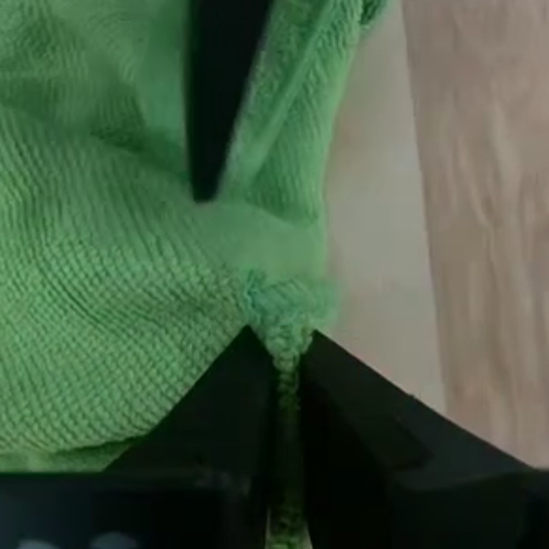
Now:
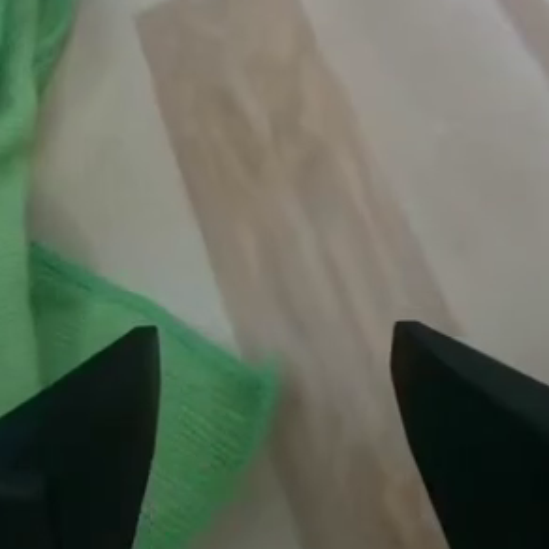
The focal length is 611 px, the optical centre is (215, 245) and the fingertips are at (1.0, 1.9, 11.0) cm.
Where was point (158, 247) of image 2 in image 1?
[387, 263]
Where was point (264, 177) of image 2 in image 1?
[501, 232]
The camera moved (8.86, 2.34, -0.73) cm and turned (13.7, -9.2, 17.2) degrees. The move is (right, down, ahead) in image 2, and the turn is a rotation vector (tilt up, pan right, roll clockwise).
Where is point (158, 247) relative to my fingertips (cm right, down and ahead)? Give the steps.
Match in image 1: (387, 263)
Lens distortion: small
Without the rotation = (387, 263) rotated by (-13.7, 9.2, -17.2) degrees = (524, 344)
Shift in x = 524 - 158 = 366 px
Pixels from centre = 524 - 215 = 309 px
Depth = (focal length * move right - pixels from centre * move ahead) / shift = (611 * 8.86 - 309 * (-0.73)) / 366 = (5413.46 - (-225.57)) / 366 = 5639.03 / 366 = 15.4 cm
Right of the camera = (x - centre x) * depth / focal length = (158 - 215) * 15.4 / 611 = -1.4 cm
Down from the camera = (y - centre y) * depth / focal length = (247 - 245) * 15.4 / 611 = 0.1 cm
Offset = (right, down, depth) - fingertips = (-1.4, 0.1, 15.4) - (1.0, 1.9, 11.0) = (-2.4, -1.8, 4.4) cm
Would the fingertips close on that exact spot? no
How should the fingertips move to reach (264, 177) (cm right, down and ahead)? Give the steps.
Match in image 1: (501, 232)
Lens distortion: small
Without the rotation = (501, 232) rotated by (-13.7, 9.2, -17.2) degrees = (637, 274)
Shift in x = 637 - 264 = 373 px
Pixels from centre = 637 - 215 = 422 px
Depth = (focal length * move right - pixels from centre * move ahead) / shift = (611 * 8.86 - 422 * (-0.73)) / 373 = (5413.46 - (-308.06)) / 373 = 5721.52 / 373 = 15.3 cm
Right of the camera = (x - centre x) * depth / focal length = (264 - 215) * 15.3 / 611 = 1.2 cm
Down from the camera = (y - centre y) * depth / focal length = (177 - 245) * 15.3 / 611 = -1.7 cm
Offset = (right, down, depth) - fingertips = (1.2, -1.7, 15.3) - (1.0, 1.9, 11.0) = (0.2, -3.6, 4.3) cm
Would the fingertips close on that exact spot? no
